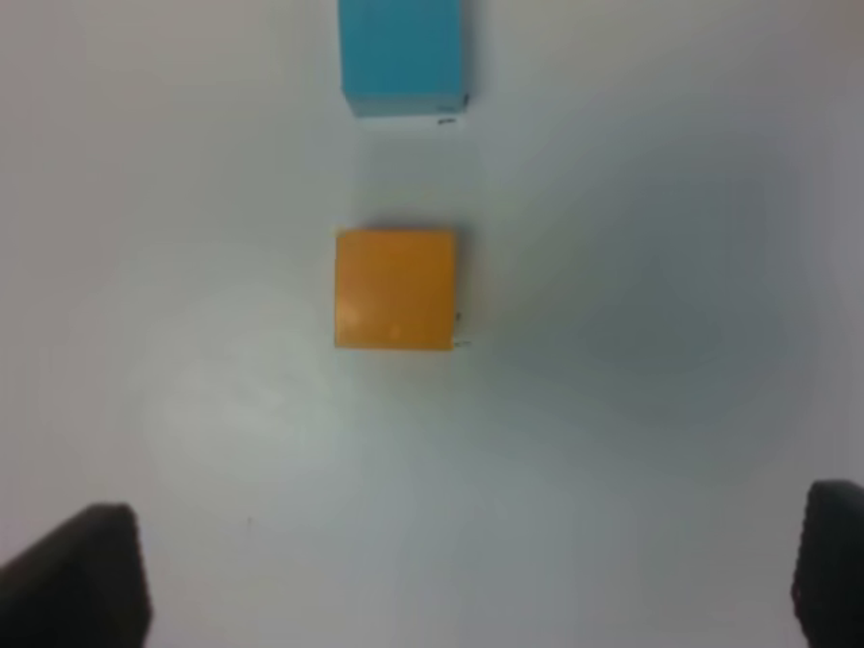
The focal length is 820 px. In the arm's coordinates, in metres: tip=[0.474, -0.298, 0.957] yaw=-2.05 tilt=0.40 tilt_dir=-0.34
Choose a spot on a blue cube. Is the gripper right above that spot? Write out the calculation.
Blue cube: pixel (400, 54)
Where the gripper would land: (452, 400)
Gap right in the picture ≈ -0.019 m
Gap up in the picture ≈ 0.121 m
Picture right, in the arm's axes = (cos(yaw), sin(yaw)) = (cos(-2.05), sin(-2.05)) = (-0.461, -0.887)
Picture up, in the arm's axes = (-sin(yaw), cos(yaw)) = (0.887, -0.461)
Move = gap right × picture right + gap up × picture up = -0.019 × (-0.461, -0.887) + 0.121 × (0.887, -0.461) = (0.116, -0.039) m
Target = tip + move = (0.474, -0.298) + (0.116, -0.039) = (0.590, -0.337) m
Length of the move = √(0.116² + (-0.039)²) = 0.122 m
Lined up (within 0.02 m)? 0.122 ≥ 0.02, so no
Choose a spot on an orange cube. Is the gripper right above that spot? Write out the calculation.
Orange cube: pixel (394, 286)
Where the gripper would land: (452, 400)
Gap right in the picture ≈ -0.020 m
Gap up in the picture ≈ 0.043 m
Picture right, in the arm's axes = (cos(yaw), sin(yaw)) = (cos(-2.05), sin(-2.05)) = (-0.461, -0.887)
Picture up, in the arm's axes = (-sin(yaw), cos(yaw)) = (0.887, -0.461)
Move = gap right × picture right + gap up × picture up = -0.020 × (-0.461, -0.887) + 0.043 × (0.887, -0.461) = (0.047, -0.002) m
Target = tip + move = (0.474, -0.298) + (0.047, -0.002) = (0.521, -0.300) m
Length of the move = √(0.047² + (-0.002)²) = 0.047 m
Lined up (within 0.02 m)? 0.047 ≥ 0.02, so no
